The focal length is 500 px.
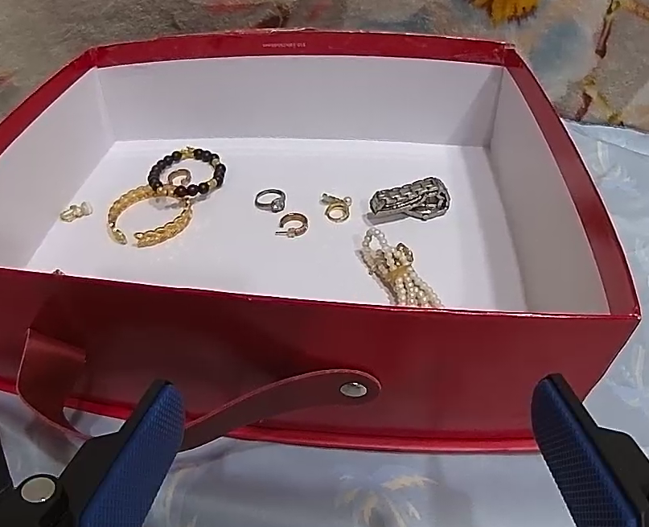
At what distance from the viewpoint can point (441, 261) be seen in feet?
0.956

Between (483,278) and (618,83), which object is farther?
(618,83)

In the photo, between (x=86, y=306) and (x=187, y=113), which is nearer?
(x=86, y=306)

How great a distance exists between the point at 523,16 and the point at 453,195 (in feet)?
0.540

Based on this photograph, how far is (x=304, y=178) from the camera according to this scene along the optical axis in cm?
35.2

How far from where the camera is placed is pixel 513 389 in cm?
17.2

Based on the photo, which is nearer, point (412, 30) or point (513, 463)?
point (513, 463)

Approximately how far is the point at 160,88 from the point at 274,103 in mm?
94

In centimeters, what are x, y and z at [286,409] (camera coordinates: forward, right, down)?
(18.0, -1.4, 5.4)

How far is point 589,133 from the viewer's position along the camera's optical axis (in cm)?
39.9

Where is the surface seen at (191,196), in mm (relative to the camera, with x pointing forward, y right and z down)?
(329, -91, -45)

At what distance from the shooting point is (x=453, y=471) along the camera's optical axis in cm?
20.3

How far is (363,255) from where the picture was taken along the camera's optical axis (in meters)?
0.297

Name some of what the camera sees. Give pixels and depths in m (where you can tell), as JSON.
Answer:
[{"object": "dark bead bracelet", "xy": [188, 173]}, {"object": "silver ring", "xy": [270, 199]}, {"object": "silver brooch", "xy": [409, 203], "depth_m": 0.309}, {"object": "red box", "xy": [277, 358], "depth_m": 0.171}, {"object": "small gold earring", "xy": [75, 213], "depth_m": 0.329}, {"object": "gold cuff", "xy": [152, 221], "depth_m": 0.324}]

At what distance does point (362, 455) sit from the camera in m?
0.210

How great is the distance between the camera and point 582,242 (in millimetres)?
197

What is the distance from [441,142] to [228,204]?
0.171 meters

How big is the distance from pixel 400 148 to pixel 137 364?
0.861 ft
